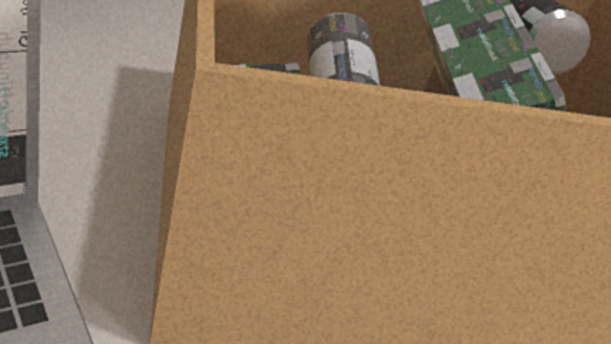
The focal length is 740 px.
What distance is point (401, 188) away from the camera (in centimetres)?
44.9

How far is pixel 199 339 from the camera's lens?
0.51 m

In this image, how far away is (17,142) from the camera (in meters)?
0.55

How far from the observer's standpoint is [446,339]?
54.3cm

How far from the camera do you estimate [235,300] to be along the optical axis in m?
0.49

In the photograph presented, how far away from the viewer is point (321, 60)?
0.56 m

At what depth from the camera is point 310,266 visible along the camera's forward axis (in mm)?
482

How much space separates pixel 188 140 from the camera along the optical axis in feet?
1.35

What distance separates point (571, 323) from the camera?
0.55m
